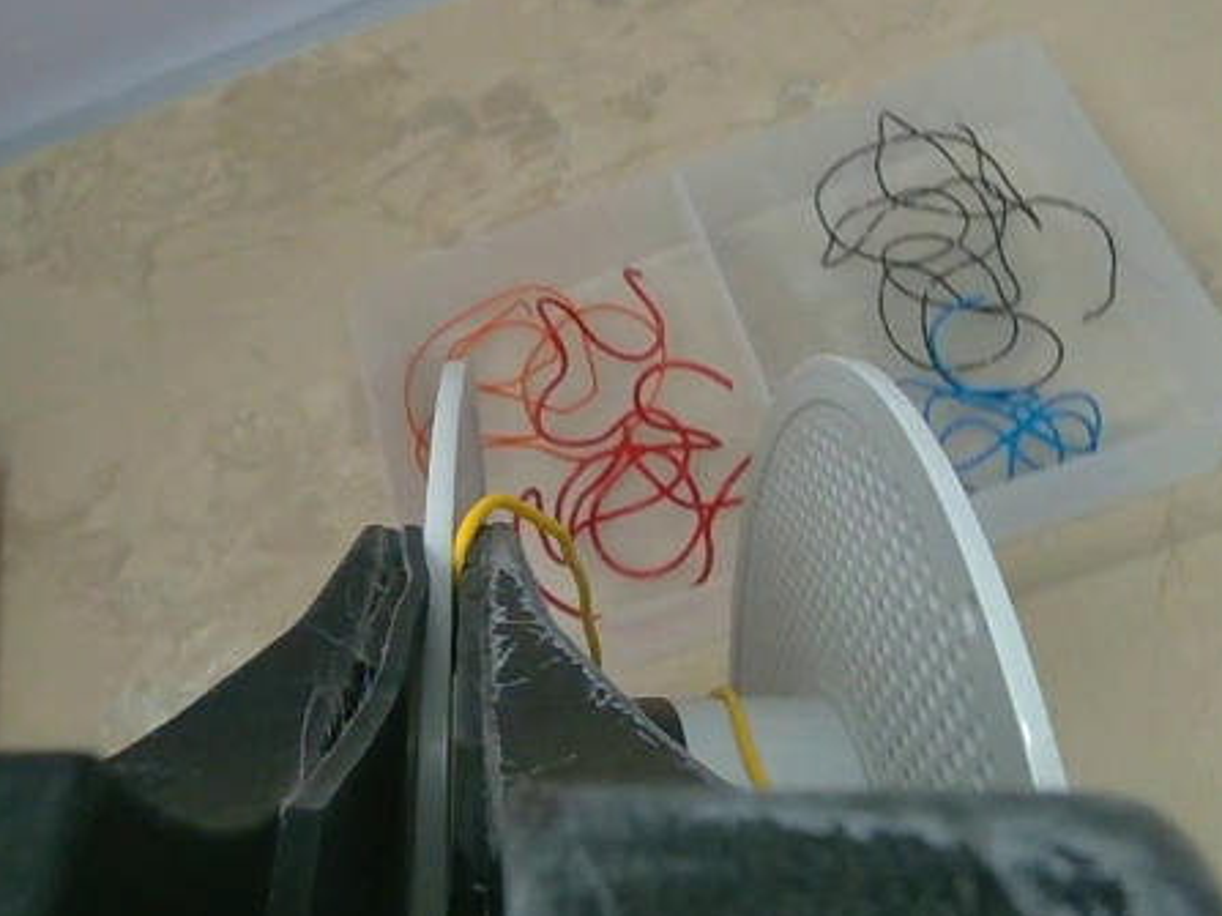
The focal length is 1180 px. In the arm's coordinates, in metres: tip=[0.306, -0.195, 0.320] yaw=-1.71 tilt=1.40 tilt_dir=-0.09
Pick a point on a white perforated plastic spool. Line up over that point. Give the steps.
White perforated plastic spool: at (873, 616)
Going straight down, the gripper lands at: (741, 886)
Gap right in the picture ≈ 0.050 m
Gap up in the picture ≈ 0.000 m
Picture right, in the arm's axes = (cos(yaw), sin(yaw)) = (cos(-1.71), sin(-1.71)) = (-0.139, -0.990)
Picture up, in the arm's axes = (-sin(yaw), cos(yaw)) = (0.990, -0.139)
Move = gap right × picture right + gap up × picture up = 0.050 × (-0.139, -0.990) + 0.000 × (0.990, -0.139) = (-0.007, -0.050) m
New position = tip + move = (0.306, -0.195) + (-0.007, -0.050) = (0.299, -0.245) m
Length of the move = √((-0.007)² + (-0.050)²) = 0.050 m
Lined up before the move (within 0.02 m)? 0.050 ≥ 0.02, so no
